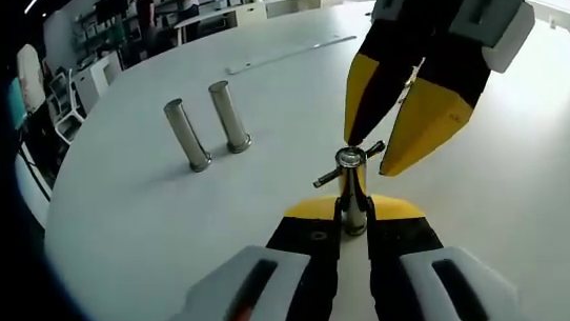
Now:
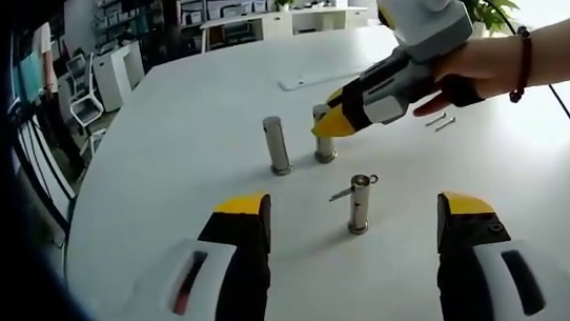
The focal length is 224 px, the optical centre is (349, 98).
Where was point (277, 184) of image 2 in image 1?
[191, 183]
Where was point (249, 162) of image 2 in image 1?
[172, 158]
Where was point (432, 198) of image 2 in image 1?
hidden
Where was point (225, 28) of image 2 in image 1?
[201, 26]
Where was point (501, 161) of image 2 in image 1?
[490, 138]
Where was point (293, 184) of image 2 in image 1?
[208, 183]
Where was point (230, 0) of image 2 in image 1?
out of view
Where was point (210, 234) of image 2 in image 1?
on the gripper
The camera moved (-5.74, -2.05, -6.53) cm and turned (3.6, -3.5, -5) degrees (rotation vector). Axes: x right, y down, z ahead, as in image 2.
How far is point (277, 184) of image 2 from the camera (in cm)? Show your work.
In image 1: (191, 183)
Lens distortion: too large to triangulate
Estimated depth ≈ 21.8 cm
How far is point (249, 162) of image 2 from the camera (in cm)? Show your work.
In image 1: (172, 158)
Lens distortion: too large to triangulate
Estimated depth ≈ 24.6 cm
